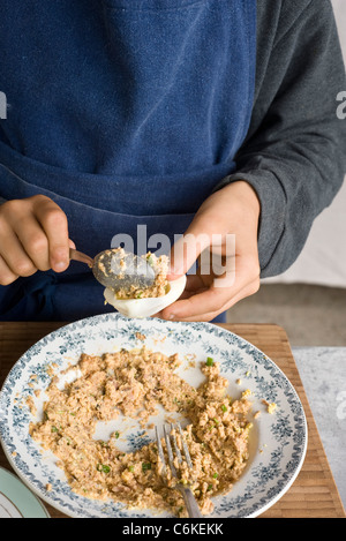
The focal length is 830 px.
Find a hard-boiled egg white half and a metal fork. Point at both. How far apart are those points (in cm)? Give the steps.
Hard-boiled egg white half: pixel (147, 302), depth ≈ 70.8 cm
Metal fork: pixel (171, 457), depth ≈ 66.9 cm
Offset across the image ≈ 12.5 cm
Depth offset = 70.8 - 66.9 = 3.9 cm
Straight-line distance = √(offset across the image² + depth offset²) = √(12.5² + 3.9²) = 13.1 cm
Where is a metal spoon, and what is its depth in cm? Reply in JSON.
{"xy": [118, 269], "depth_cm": 69.1}
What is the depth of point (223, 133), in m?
0.82
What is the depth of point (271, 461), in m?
0.67
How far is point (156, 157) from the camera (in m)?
0.80
